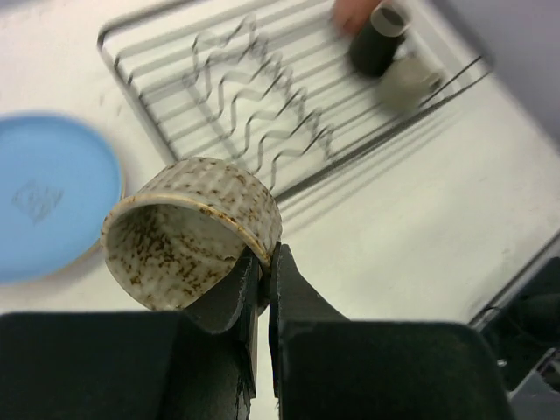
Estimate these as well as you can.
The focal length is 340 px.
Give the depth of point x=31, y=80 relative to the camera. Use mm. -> 435 millimeters
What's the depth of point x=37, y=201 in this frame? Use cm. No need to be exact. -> 38 centimeters
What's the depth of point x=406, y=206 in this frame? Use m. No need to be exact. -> 0.47 meters
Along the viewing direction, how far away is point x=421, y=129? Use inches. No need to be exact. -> 20 inches
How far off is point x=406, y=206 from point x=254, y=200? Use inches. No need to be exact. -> 15 inches
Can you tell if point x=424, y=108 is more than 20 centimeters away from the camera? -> yes
